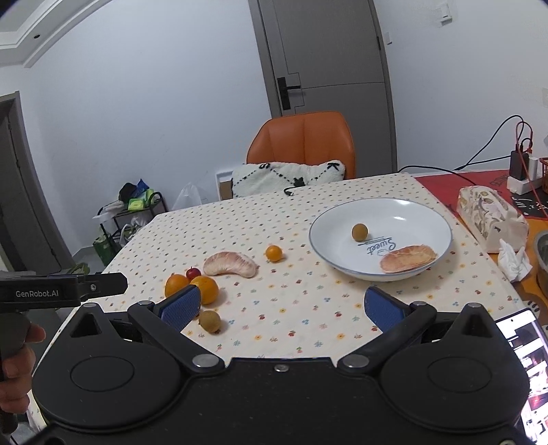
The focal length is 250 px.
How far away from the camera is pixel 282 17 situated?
53.03 inches

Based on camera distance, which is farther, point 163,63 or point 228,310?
point 163,63

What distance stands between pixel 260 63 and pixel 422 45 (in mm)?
1084

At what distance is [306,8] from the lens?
1304 millimetres

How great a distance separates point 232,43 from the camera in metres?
1.456

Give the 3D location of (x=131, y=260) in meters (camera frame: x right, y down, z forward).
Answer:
(-0.322, 0.073, 0.476)

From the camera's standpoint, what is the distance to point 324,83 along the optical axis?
1.577 m

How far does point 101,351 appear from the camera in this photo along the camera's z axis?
5.0 cm

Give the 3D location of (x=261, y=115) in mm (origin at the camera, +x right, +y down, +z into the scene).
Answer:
(-144, -793, 1711)

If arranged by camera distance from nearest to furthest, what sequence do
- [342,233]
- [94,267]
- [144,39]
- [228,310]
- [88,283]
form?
[88,283]
[228,310]
[342,233]
[144,39]
[94,267]

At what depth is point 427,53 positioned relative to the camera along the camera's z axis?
0.938 metres

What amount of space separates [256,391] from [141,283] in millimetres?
429

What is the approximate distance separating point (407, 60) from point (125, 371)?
1741mm

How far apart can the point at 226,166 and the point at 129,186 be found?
2.783ft

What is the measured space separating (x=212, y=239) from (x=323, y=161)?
67.9 cm

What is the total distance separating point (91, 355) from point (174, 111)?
6.609 ft

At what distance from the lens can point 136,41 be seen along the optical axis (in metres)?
1.380

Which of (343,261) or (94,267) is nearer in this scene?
(343,261)

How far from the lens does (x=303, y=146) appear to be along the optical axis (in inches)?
42.18

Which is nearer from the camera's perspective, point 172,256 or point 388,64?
point 172,256

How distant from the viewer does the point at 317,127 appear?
1013 mm

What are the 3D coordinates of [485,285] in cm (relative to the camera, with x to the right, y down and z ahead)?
(25.7, 7.5, 24.1)

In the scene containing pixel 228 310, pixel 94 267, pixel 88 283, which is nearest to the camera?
pixel 88 283
